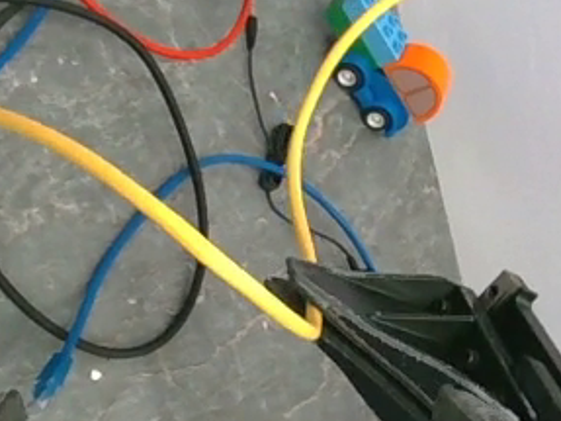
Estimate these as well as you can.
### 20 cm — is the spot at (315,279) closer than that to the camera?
No.

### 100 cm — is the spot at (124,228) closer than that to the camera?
Yes.

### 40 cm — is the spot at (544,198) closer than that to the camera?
No.

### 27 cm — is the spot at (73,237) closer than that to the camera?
No.

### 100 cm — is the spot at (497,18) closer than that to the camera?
Yes.

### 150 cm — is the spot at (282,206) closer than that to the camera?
Yes.

